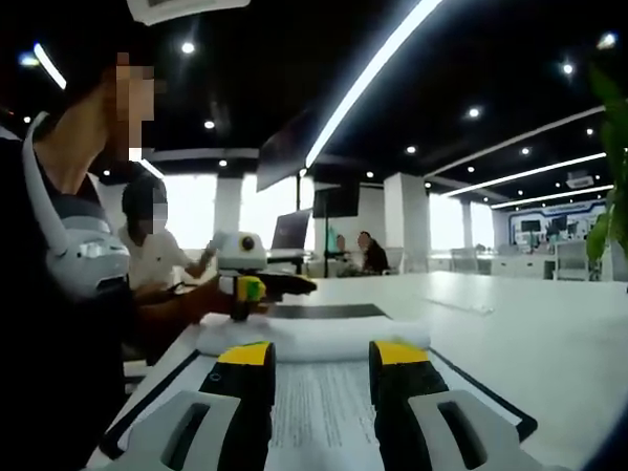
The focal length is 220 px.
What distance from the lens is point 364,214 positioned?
5.331 m

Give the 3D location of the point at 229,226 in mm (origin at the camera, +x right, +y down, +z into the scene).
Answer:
(-1922, -216, 4782)

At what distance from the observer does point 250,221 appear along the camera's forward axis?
191.71 inches

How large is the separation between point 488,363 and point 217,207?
5.256m

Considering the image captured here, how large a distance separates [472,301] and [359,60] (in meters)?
2.656

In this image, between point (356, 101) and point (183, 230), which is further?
point (183, 230)

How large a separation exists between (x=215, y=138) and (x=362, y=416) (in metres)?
4.459

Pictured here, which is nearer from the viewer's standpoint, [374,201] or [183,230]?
[183,230]

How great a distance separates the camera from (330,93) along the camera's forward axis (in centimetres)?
258.3

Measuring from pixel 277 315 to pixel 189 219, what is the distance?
16.432 ft

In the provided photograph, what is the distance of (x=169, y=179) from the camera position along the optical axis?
4478 mm

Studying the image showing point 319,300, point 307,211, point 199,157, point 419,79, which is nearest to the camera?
point 319,300

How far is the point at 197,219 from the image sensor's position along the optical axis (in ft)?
15.172

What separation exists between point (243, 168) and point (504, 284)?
5.139 metres

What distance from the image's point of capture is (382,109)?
9.313 ft

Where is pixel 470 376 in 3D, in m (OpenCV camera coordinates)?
(0.171, 0.156, 0.163)

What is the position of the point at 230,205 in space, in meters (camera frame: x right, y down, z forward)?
(-1.926, -0.699, 4.824)

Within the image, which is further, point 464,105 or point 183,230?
point 183,230

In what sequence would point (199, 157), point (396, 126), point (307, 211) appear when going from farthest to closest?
point (199, 157) > point (396, 126) > point (307, 211)

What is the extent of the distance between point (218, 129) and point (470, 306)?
4.121 metres

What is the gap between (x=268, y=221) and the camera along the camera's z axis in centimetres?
491.2

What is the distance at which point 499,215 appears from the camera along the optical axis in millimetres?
5060

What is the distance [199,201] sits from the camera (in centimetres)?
465.5
